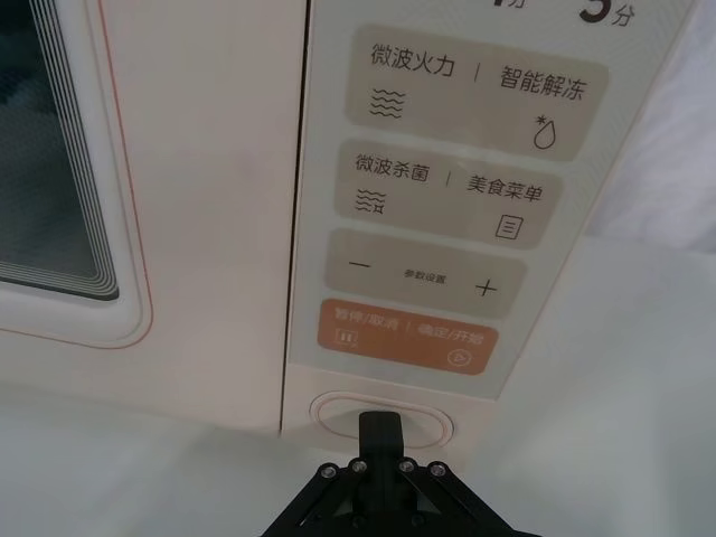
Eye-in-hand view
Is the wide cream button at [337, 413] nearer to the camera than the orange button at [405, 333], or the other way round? the orange button
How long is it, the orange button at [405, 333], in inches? 2.3in
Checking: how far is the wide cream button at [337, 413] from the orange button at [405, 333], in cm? 5.1cm
